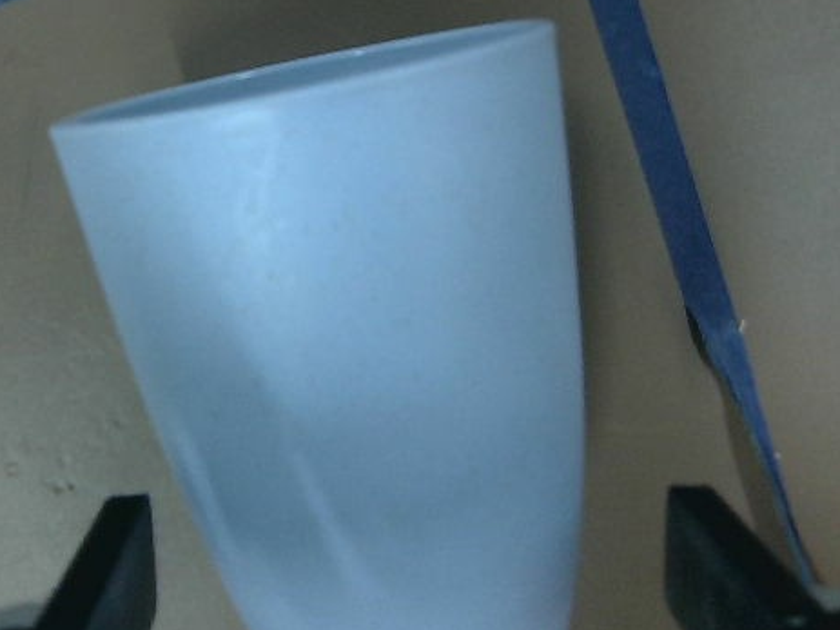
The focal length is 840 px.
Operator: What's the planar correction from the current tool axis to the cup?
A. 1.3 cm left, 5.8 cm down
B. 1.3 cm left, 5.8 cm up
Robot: B. 1.3 cm left, 5.8 cm up
